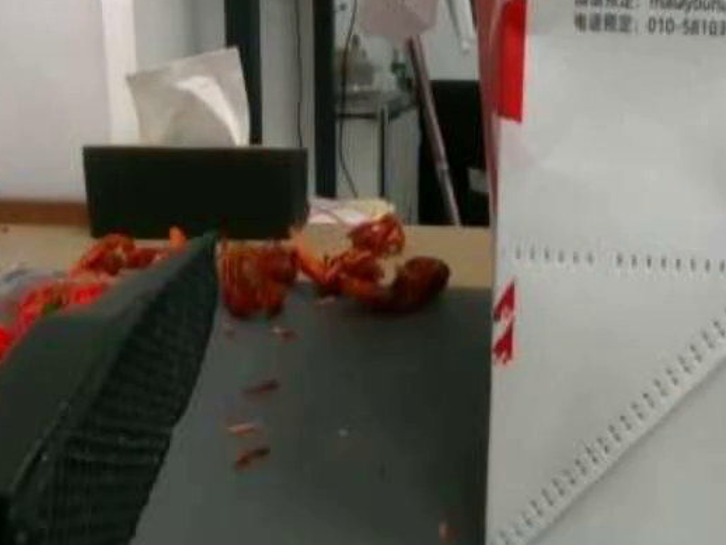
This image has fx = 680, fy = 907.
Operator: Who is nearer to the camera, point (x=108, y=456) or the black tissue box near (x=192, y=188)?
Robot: Point (x=108, y=456)
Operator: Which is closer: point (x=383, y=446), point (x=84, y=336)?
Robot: Point (x=84, y=336)
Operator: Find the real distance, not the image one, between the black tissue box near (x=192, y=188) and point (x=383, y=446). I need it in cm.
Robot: ~48.6 cm
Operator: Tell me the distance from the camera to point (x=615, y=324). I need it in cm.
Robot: ~22.6 cm
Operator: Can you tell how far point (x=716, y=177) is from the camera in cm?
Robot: ~21.1 cm
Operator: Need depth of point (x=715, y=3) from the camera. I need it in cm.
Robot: ~20.3 cm
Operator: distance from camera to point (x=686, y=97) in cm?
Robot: ~21.0 cm
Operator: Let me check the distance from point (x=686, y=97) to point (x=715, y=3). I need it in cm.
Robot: ~2.4 cm
